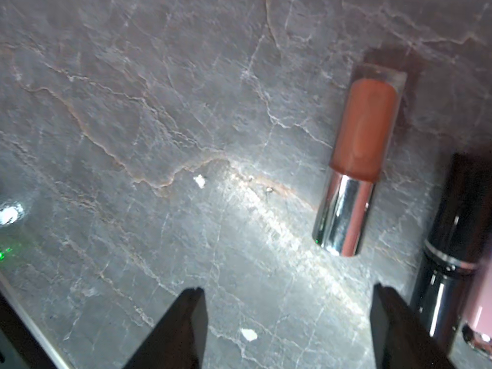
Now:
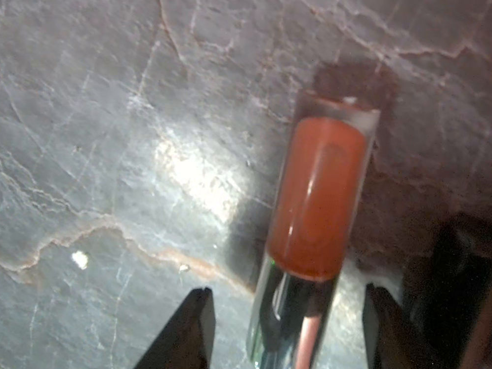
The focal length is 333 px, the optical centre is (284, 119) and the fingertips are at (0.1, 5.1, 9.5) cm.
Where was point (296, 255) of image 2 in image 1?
[349, 166]
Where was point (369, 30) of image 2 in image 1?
[402, 27]
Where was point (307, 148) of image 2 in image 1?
[358, 96]
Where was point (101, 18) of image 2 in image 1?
[229, 20]
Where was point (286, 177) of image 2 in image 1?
[343, 117]
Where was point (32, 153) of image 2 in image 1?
[177, 107]
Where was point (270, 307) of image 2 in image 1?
[328, 206]
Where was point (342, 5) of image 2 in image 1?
[384, 10]
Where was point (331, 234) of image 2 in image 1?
[373, 152]
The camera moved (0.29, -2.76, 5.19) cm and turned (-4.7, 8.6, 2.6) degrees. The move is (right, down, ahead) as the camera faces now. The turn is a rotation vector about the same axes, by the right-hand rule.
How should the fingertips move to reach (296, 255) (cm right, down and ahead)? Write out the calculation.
Same point in image 1: (349, 166)
Lens distortion: small
Without the rotation = (349, 166) rotated by (4.7, -8.6, -2.6) degrees = (299, 136)
Shift in y = 136 - 255 = -119 px
Pixels from centre = 136 - 119 = 17 px
Depth = (focal length · move down - pixels from centre · move ahead) / shift = (333 · (-2.76) - 17 · 5.19) / (-119) = (-919.08 - 88.23) / (-119) = -1007.31 / (-119) = 8.5 cm
Right of the camera ≈ 0.3 cm
Down from the camera ≈ 3.2 cm
From the fingertips = (right, down, depth) - fingertips = (0.3, 3.2, 8.5) - (0.1, 5.1, 9.5) = (0.2, -1.9, -1.0) cm
Between the fingers? no
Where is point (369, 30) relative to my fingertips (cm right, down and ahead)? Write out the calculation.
Same point in image 1: (402, 27)
Lens distortion: small, but non-square pixels can throw off triangulation
Depth by eye ≈ 9.6 cm
Right of the camera ≈ 2.4 cm
Down from the camera ≈ -2.4 cm
From the fingertips = (right, down, depth) - fingertips = (2.4, -2.4, 9.6) - (0.1, 5.1, 9.5) = (2.3, -7.5, 0.1) cm
Between the fingers? no
